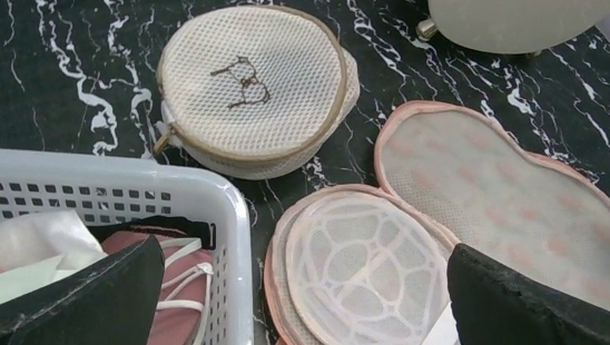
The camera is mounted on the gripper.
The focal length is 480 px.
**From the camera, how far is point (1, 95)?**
17.2 inches

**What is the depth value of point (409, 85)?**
22.2 inches

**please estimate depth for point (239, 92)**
16.3 inches

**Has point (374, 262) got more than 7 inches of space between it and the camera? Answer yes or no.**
yes

